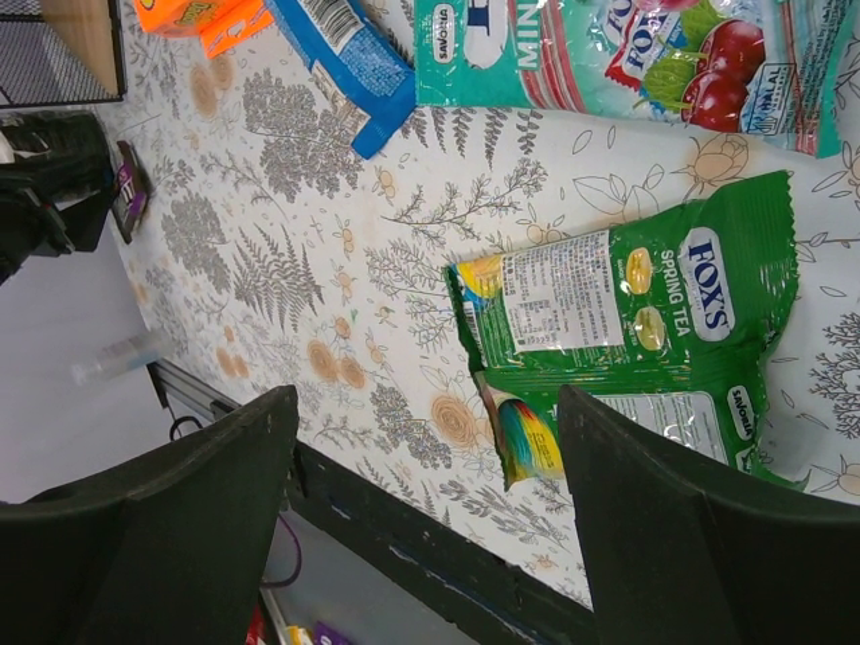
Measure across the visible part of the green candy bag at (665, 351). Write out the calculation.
Real span ~ 14.7 cm
Edge pixels: (484, 400), (786, 320)
Span in pixels = sqrt((786 - 484)**2 + (400 - 320)**2) = 312 px
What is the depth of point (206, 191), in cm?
48.3
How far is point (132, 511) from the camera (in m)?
0.068
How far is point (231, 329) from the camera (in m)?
0.564
